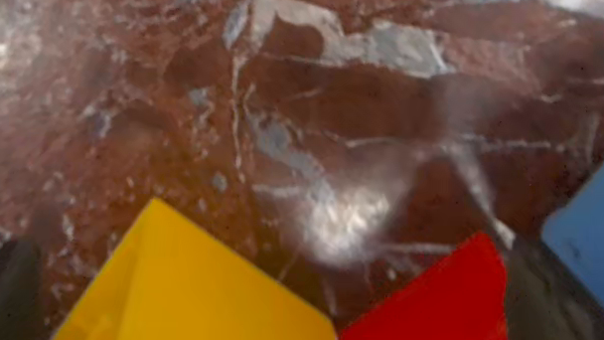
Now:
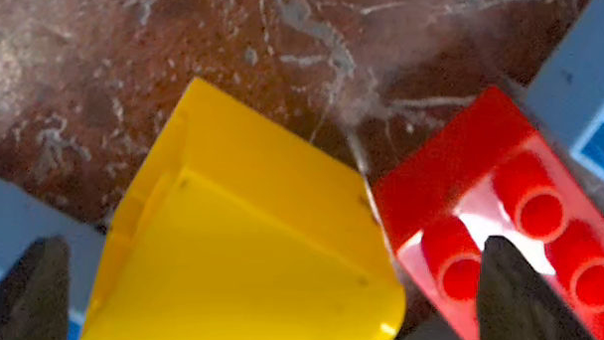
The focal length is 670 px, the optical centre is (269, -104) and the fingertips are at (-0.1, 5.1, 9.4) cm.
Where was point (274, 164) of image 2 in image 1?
[227, 324]
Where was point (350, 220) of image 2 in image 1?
out of view
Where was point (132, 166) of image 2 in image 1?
[78, 288]
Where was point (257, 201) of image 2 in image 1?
out of view
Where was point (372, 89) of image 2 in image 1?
[353, 228]
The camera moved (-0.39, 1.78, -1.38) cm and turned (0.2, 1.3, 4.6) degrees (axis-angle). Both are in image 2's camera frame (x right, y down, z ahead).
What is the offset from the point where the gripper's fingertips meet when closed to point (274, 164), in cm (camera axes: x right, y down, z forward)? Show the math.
Match in image 1: (227, 324)
Lens distortion: small
Without the rotation = (227, 324) rotated by (-0.2, -1.3, -4.6) degrees = (246, 330)
Parallax in y = 330 - 164 = 166 px
Pixels from centre = 330 - (-104) = 434 px
Depth = (focal length * move down - pixels from centre * move ahead) / parallax = (670 * 1.78 - 434 * (-1.38)) / 166 = (1192.6 - (-598.92)) / 166 = 1791.52 / 166 = 10.8 cm
Right of the camera ≈ 0.1 cm
Down from the camera ≈ 4.0 cm
From the fingertips = (right, down, depth) - fingertips = (0.1, 4.0, 10.8) - (-0.1, 5.1, 9.4) = (0.2, -1.1, 1.4) cm
Between the fingers? no
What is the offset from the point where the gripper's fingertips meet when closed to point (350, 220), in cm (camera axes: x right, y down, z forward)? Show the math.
Match in image 1: out of view, so can't triangulate
Estimated depth ≈ 10.9 cm
Right of the camera ≈ 1.3 cm
Down from the camera ≈ 4.9 cm
From the fingertips = (right, down, depth) - fingertips = (1.3, 4.9, 10.9) - (-0.1, 5.1, 9.4) = (1.4, -0.2, 1.5) cm
Between the fingers? maybe
